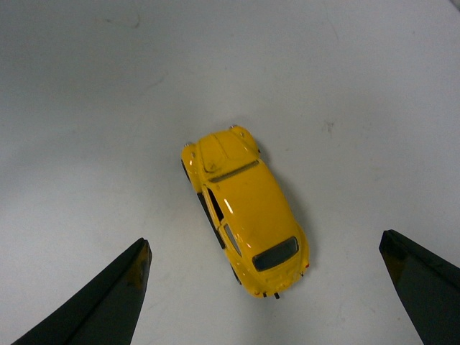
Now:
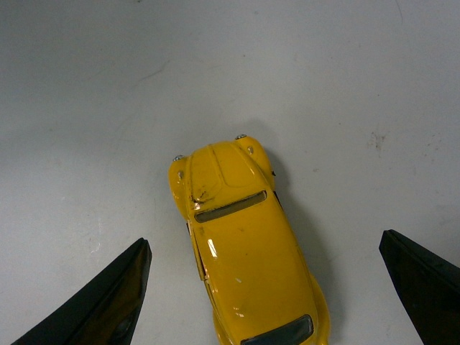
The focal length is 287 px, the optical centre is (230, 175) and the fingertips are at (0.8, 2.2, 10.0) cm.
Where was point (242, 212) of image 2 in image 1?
[244, 173]
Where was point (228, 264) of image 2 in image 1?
[239, 206]
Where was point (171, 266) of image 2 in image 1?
[187, 228]
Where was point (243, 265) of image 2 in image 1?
[249, 206]
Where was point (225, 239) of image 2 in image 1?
[235, 191]
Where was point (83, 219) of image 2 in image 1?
[111, 199]
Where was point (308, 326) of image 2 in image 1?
[295, 245]
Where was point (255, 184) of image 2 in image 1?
[249, 157]
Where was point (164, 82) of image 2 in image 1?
[165, 90]
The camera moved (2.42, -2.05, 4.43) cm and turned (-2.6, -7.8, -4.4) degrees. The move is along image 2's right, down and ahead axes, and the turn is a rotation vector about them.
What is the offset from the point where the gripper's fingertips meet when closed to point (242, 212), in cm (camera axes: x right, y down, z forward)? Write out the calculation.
Same point in image 1: (244, 173)
Lens distortion: small
With the camera's turn undone = (244, 173) rotated by (2.6, 7.8, 4.4) degrees = (284, 162)
Disparity in y = 162 - 212 = -50 px
Pixels from centre = 162 - 175 = -13 px
Depth = (focal length · move down - pixels from centre · move ahead) / disparity = (287 · (-2.05) - (-13) · 4.43) / (-50) = (-588.35 - (-57.59)) / (-50) = -530.76 / (-50) = 10.6 cm
Right of the camera = (x - centre x) · depth / focal length = (242 - 230) · 10.6 / 287 = 0.4 cm
Down from the camera = (y - centre y) · depth / focal length = (212 - 175) · 10.6 / 287 = 1.4 cm
Offset = (right, down, depth) - fingertips = (0.4, 1.4, 10.6) - (0.8, 2.2, 10.0) = (-0.4, -0.8, 0.6) cm
Would closing now pinch that exact spot? maybe
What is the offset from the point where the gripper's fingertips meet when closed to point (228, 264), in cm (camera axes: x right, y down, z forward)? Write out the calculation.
Same point in image 1: (239, 206)
Lens distortion: small
With the camera's turn undone = (239, 206) rotated by (2.6, 7.8, 4.4) degrees = (276, 195)
Disparity in y = 195 - 264 = -69 px
Pixels from centre = 195 - 175 = 20 px
Depth = (focal length · move down - pixels from centre · move ahead) / disparity = (287 · (-2.05) - 20 · 4.43) / (-69) = (-588.35 - 88.6) / (-69) = -676.95 / (-69) = 9.8 cm
Right of the camera = (x - centre x) · depth / focal length = (228 - 230) · 9.8 / 287 = -0.1 cm
Down from the camera = (y - centre y) · depth / focal length = (264 - 175) · 9.8 / 287 = 3.0 cm
Offset = (right, down, depth) - fingertips = (-0.1, 3.0, 9.8) - (0.8, 2.2, 10.0) = (-0.9, 0.8, -0.2) cm
Would closing now pinch that exact spot? yes
